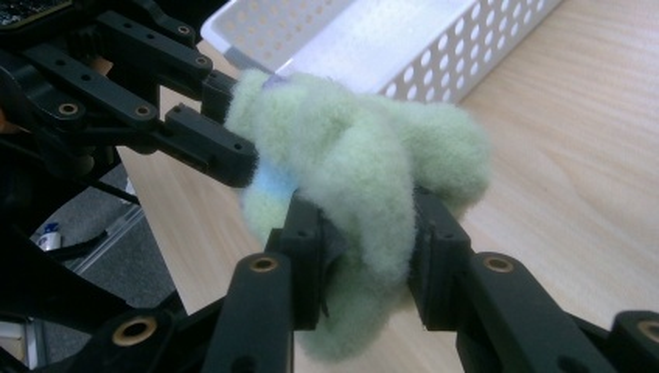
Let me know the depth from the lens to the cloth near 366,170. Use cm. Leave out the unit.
7.4
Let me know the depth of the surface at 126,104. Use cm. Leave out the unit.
12.2
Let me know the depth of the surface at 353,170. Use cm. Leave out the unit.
7.4
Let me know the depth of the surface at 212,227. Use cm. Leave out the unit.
29.0
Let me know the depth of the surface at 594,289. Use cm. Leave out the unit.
17.2
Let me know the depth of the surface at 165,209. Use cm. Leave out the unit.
32.4
